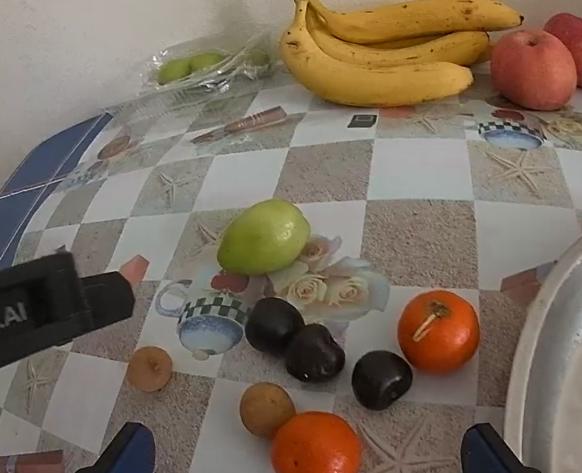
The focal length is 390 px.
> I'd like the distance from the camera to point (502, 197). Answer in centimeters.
21.6 centimeters
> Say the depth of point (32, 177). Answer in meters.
0.525 meters
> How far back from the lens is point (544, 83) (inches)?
9.3 inches
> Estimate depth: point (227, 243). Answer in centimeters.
21.8 centimeters
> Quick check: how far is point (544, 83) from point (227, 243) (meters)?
0.257 meters
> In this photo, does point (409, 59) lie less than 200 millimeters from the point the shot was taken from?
nope
